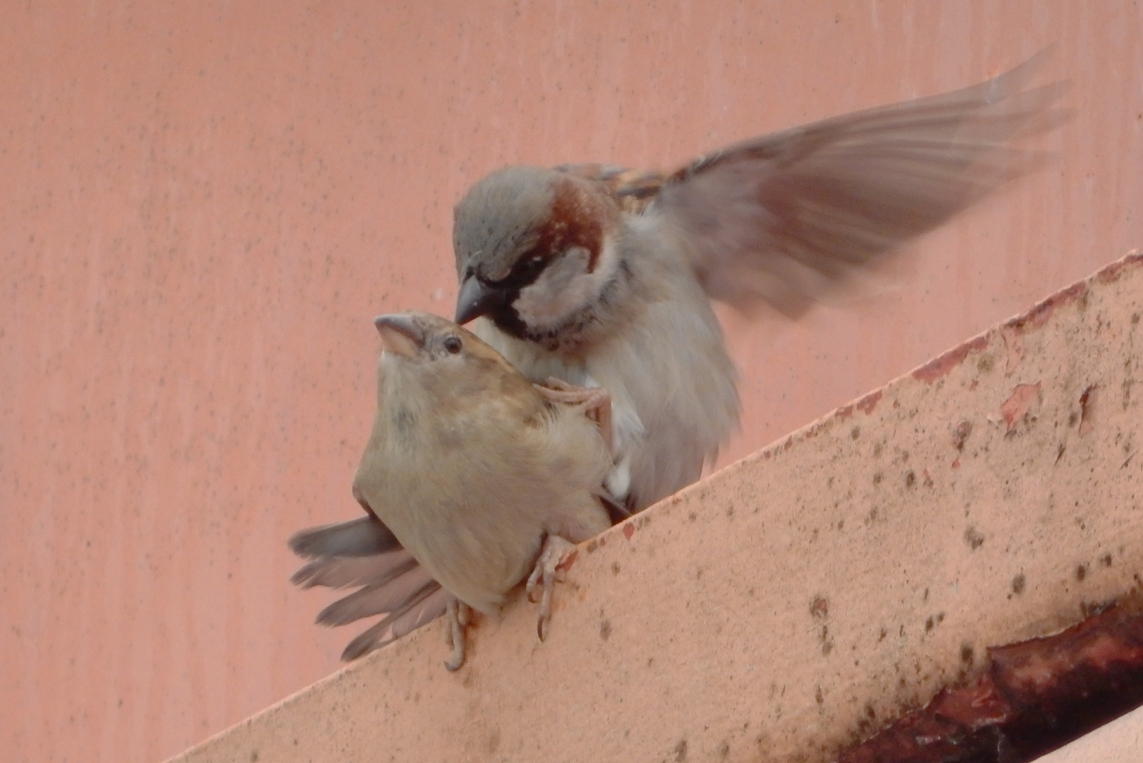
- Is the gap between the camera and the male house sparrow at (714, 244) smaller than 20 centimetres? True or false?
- false
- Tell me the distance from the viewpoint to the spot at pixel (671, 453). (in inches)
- about 16.4 inches
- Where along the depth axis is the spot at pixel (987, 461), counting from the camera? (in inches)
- about 11.2 inches
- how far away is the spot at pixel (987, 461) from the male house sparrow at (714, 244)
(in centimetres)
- about 16.2 centimetres
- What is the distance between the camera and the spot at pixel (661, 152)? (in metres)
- about 0.536 metres
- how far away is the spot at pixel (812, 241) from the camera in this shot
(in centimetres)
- about 42.9 centimetres
